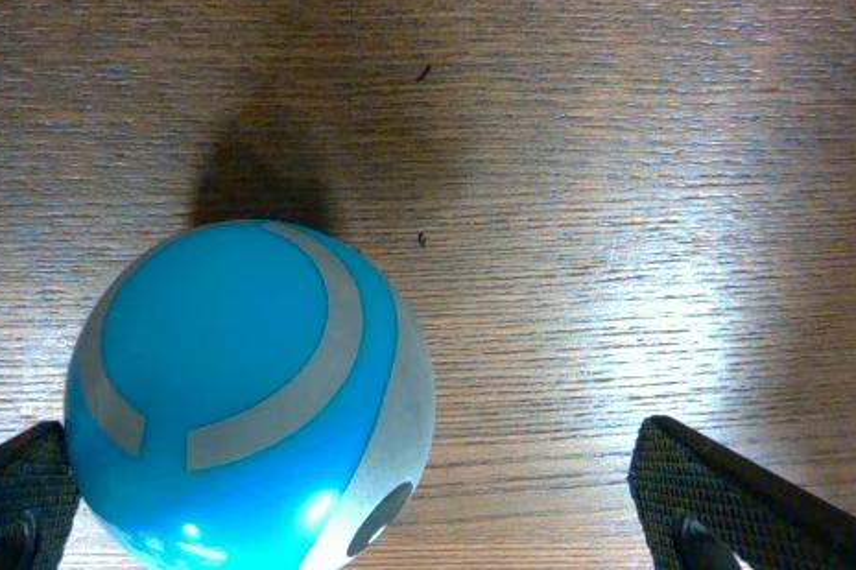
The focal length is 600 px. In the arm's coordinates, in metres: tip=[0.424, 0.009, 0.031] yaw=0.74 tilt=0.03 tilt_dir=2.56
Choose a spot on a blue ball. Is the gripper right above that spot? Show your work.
Blue ball: pixel (249, 395)
Where the gripper would land: (354, 451)
Error right in the picture ~ -0.014 m
Error up in the picture ~ 0.019 m
Picture right, in the arm's axes = (cos(yaw), sin(yaw)) = (cos(0.74), sin(0.74)) = (0.738, 0.674)
Picture up, in the arm's axes = (-sin(yaw), cos(yaw)) = (-0.674, 0.738)
Move = error right * picture right + error up * picture up = -0.014 * (0.738, 0.674) + 0.019 * (-0.674, 0.738) = (-0.023, 0.005) m
New position = tip + move = (0.424, 0.009) + (-0.023, 0.005) = (0.401, 0.014) m
Distance to move = sqrt((-0.023)**2 + 0.005**2) = 0.024 m
Lined up (within 0.02 m)? 0.024 >= 0.02, so no
